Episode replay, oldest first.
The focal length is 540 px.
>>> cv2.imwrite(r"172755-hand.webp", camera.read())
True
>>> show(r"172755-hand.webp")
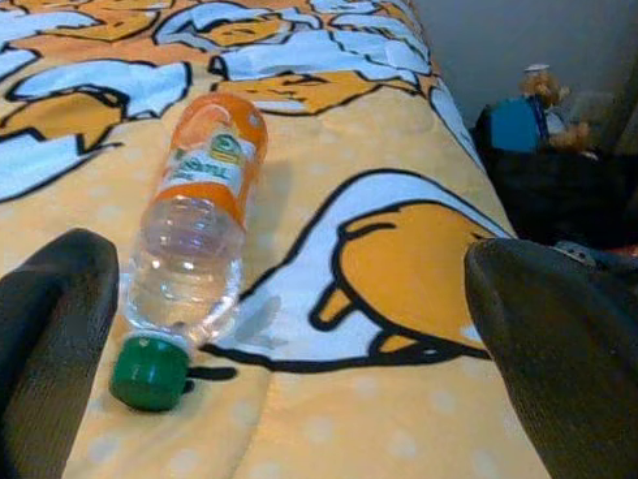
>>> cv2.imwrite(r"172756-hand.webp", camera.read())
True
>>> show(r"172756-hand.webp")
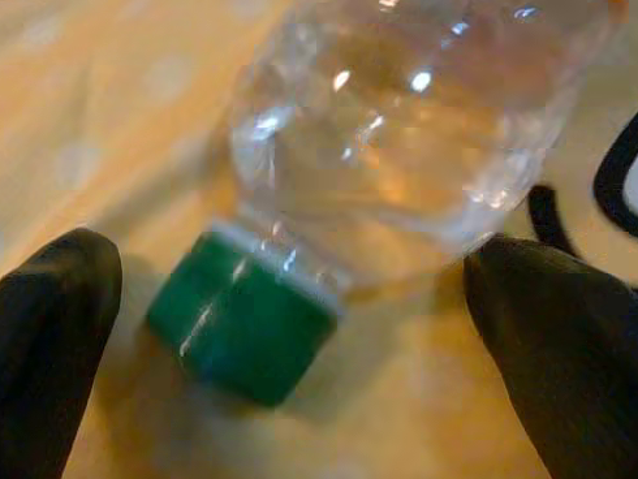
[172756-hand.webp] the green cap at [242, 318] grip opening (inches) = 1.1
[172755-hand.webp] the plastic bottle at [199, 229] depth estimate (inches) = 9.7
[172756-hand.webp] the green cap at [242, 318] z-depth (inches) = 3.5
